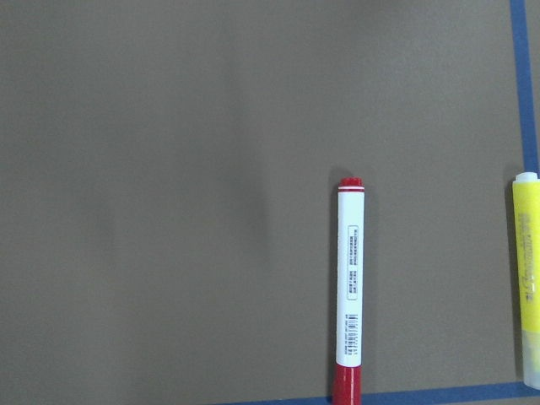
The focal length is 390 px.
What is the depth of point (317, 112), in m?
0.247
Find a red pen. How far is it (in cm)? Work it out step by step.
Location: (348, 390)
Edge pixels: (338, 290), (361, 291)
Span in the image = sqrt((361 - 338)^2 + (291 - 290)^2) = 23 px
True span: about 1.4 cm
Depth = focal length * true span / span in the image = 390 * 1.4 / 23 = 23.7 cm
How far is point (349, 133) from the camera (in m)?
0.247
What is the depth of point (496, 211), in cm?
24.8
